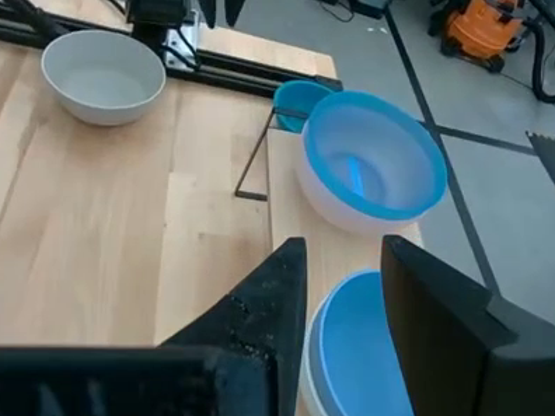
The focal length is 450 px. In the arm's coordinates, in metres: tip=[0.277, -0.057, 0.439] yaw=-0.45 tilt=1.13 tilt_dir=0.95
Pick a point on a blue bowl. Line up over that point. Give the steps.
Blue bowl: pixel (356, 371)
Spot straight below the gripper: below the picture
Gap right in the picture ≈ 0.146 m
Gap up in the picture ≈ 0.079 m
Picture right, in the arm's axes = (cos(yaw), sin(yaw)) = (cos(-0.45), sin(-0.45)) = (0.900, -0.435)
Picture up, in the arm's axes = (-sin(yaw), cos(yaw)) = (0.435, 0.900)
Move = gap right · picture right + gap up · picture up = 0.146 · (0.900, -0.435) + 0.079 · (0.435, 0.900) = (0.166, 0.008) m
New position = tip + move = (0.277, -0.057) + (0.166, 0.008) = (0.443, -0.049) m
Length of the move = √(0.166² + 0.008²) = 0.166 m
Lined up before the move (within 0.02 m)? 0.166 ≥ 0.02, so no
